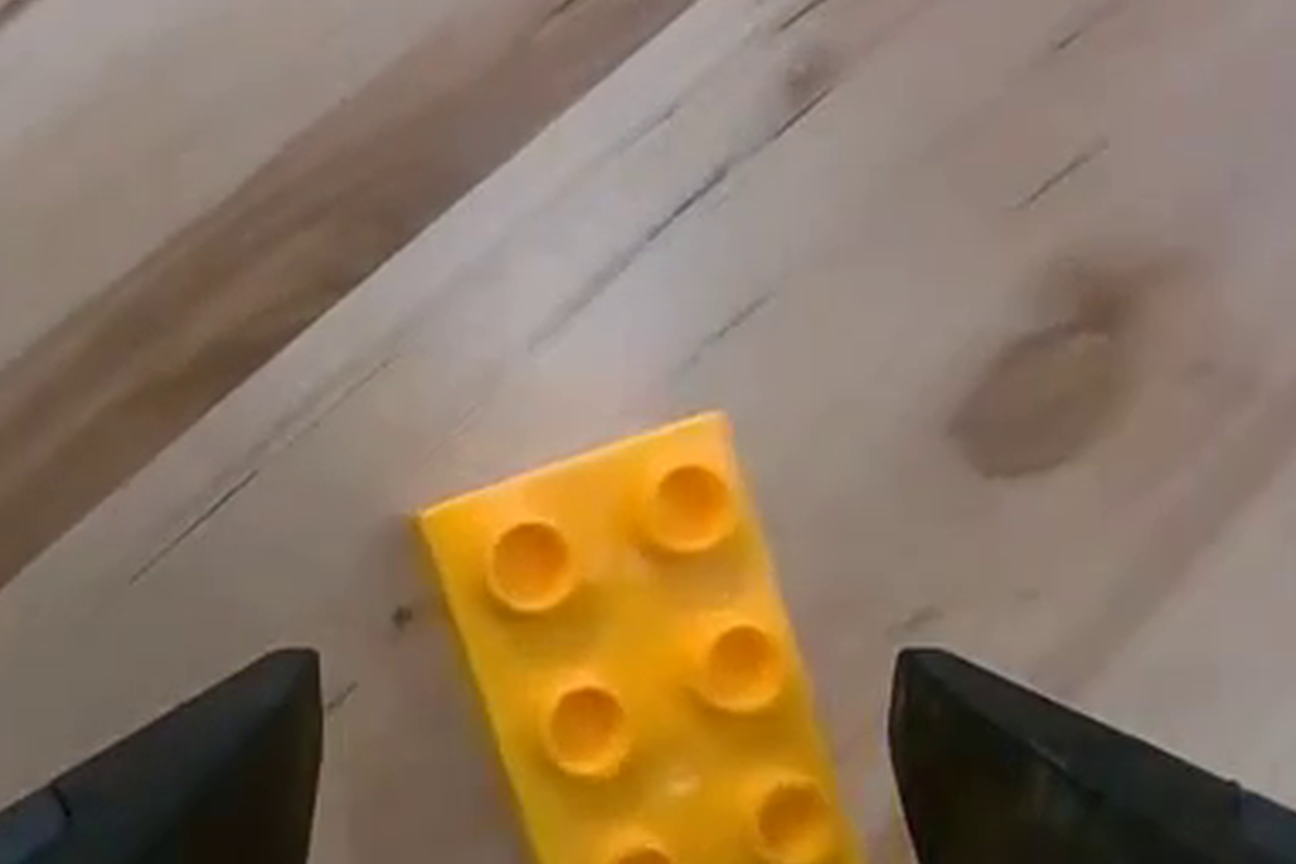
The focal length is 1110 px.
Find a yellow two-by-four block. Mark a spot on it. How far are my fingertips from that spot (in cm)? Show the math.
Where the fingertips would meet: at (619, 706), depth ≈ 11.0 cm
Yellow two-by-four block: at (665, 756), depth ≈ 10.8 cm
Ahead = object depth - fingertip depth = 10.8 - 11.0 = -0.2 cm
Right of the fingertips ≈ 0.4 cm
Down from the fingertips ≈ 0.5 cm
Straight-line distance = sqrt(ahead^2 + right^2 + down^2) = sqrt((-0.2)^2 + 0.4^2 + 0.5^2) = 0.7 cm
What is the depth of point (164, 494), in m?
0.116
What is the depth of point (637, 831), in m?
0.107
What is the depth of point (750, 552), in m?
0.111
